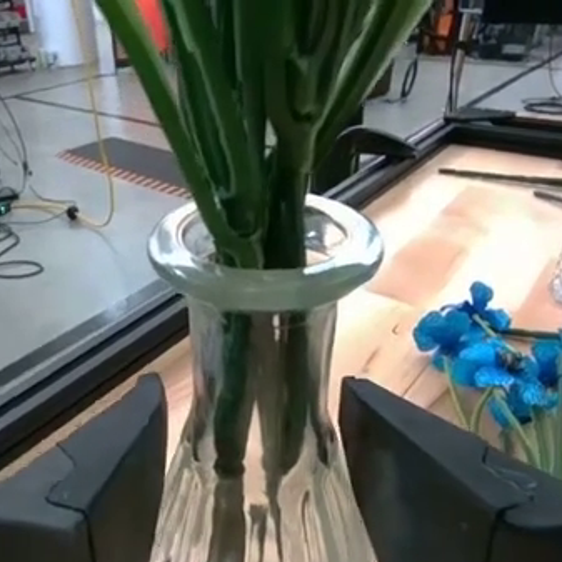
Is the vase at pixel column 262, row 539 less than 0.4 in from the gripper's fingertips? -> Nope
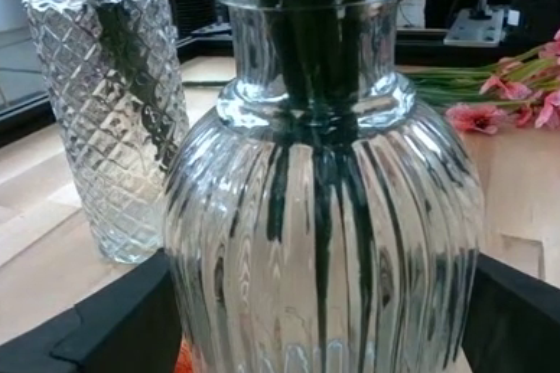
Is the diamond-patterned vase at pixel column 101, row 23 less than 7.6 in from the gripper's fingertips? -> Yep
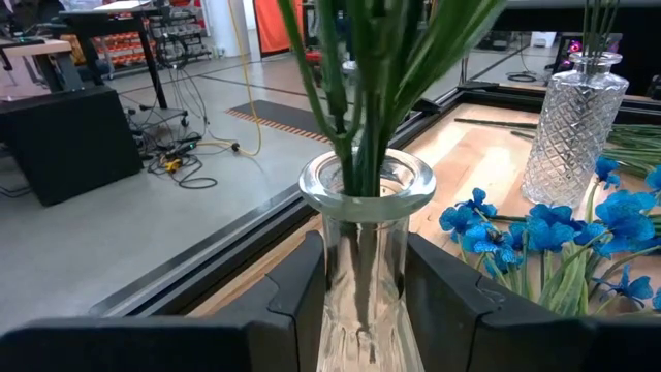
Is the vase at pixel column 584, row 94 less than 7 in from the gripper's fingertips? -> Nope
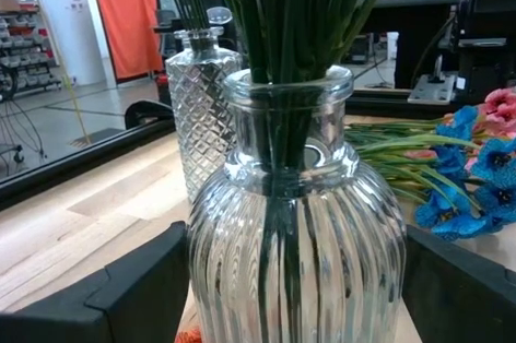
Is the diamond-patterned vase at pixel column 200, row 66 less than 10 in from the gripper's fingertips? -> Yep
